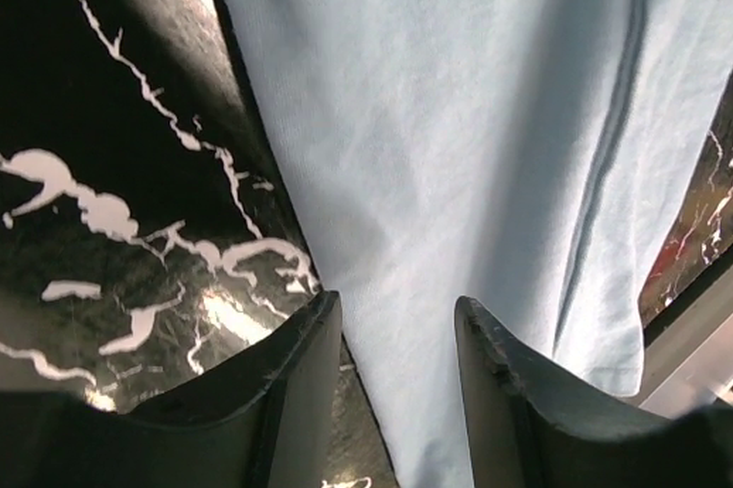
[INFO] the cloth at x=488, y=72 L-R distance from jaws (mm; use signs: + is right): 26
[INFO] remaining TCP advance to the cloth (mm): 56
